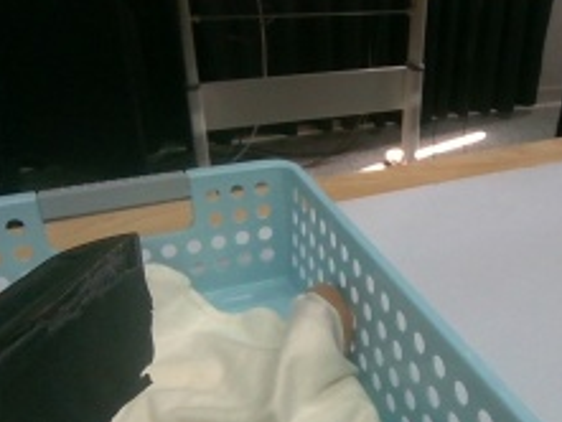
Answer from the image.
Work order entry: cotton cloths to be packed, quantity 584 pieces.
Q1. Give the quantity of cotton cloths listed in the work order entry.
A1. The work order lists 584 pieces.

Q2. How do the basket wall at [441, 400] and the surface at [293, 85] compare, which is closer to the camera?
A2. The basket wall at [441, 400] is closer to the camera.

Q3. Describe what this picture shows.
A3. A light blue perforated plastic basket with a grey handle sits on a table holding a pale cream cloth and a brown item, with a dark object in the foreground and a metal frame and black curtains behind.

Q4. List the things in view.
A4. In view are a blue plastic basket, a cream cloth, a partly hidden brown item, a dark object at the lower left, a table with a white surface and wooden edge, a metal frame, black curtains and a bright strip of light on the floor.

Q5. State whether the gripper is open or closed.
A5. It can't be told from this photo, because only a dark shape that may be part of the gripper shows at the lower left.

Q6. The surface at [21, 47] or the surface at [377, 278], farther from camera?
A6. I think the surface at [21, 47].

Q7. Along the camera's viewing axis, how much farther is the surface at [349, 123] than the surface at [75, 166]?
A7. 0.60 m behind.

